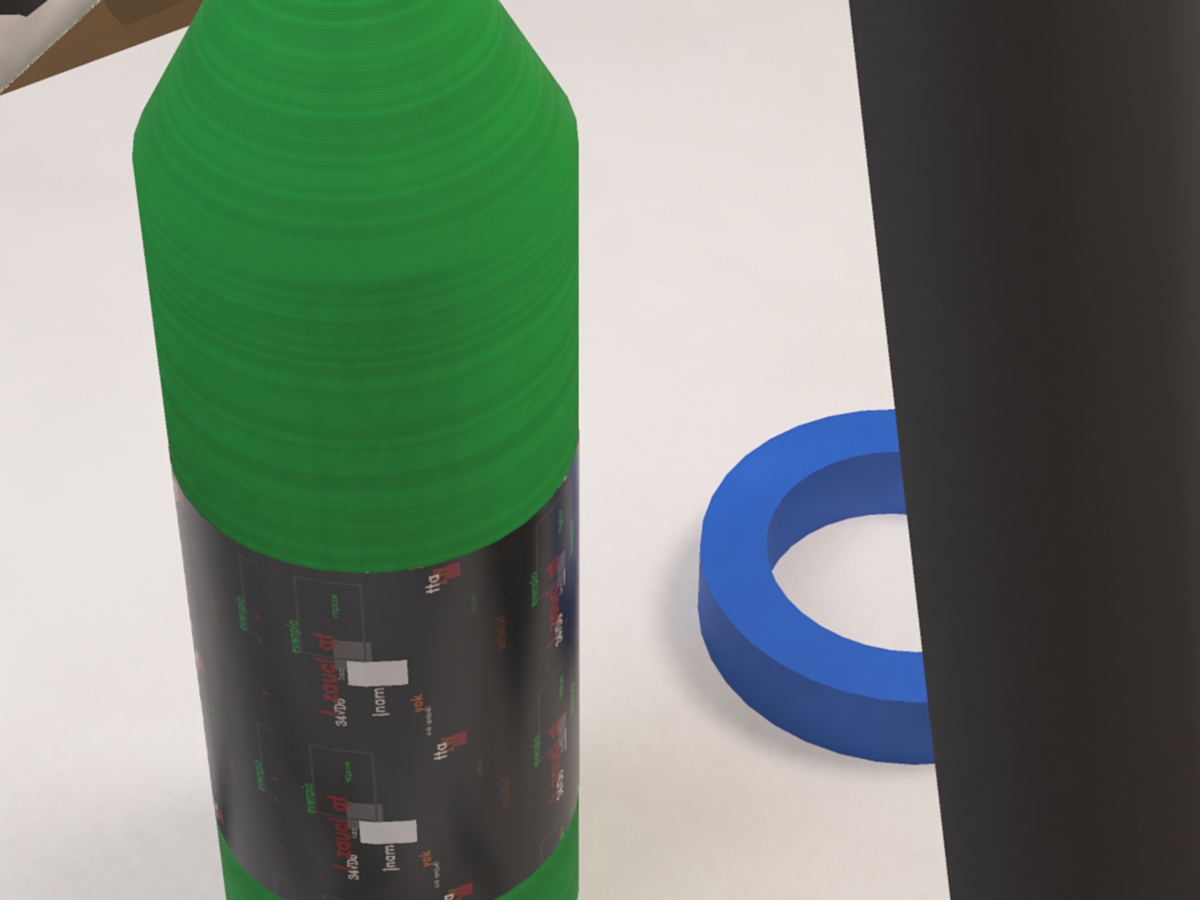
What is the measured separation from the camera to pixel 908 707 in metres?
0.768

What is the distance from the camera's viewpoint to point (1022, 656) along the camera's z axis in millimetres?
396

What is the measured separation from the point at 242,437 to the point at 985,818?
0.732 ft

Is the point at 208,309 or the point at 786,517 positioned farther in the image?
the point at 786,517

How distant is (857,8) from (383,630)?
0.299m

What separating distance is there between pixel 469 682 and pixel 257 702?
4.8 cm

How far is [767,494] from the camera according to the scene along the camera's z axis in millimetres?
822

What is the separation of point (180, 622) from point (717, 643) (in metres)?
0.147

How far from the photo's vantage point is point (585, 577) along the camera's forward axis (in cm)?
83.2

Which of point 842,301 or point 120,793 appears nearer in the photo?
point 120,793

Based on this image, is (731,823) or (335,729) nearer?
(335,729)

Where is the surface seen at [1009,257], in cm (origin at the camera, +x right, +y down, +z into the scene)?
(4.8, -2.3, 35.5)

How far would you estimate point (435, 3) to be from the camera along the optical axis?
21.92 inches

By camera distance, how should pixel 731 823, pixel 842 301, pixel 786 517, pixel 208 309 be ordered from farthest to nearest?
pixel 842 301, pixel 786 517, pixel 731 823, pixel 208 309

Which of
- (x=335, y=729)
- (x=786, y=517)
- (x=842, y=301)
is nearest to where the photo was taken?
(x=335, y=729)

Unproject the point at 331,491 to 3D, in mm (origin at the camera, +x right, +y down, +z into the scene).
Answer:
(-54, 8, 600)

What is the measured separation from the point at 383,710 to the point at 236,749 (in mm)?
48

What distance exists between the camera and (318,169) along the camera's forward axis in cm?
55.7

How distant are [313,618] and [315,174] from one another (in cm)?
11.0

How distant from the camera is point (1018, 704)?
15.82 inches

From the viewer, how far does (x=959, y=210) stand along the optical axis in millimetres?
353

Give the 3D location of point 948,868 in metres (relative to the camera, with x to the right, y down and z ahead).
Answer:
(0.051, 0.062, 0.444)

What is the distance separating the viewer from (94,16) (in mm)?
2542
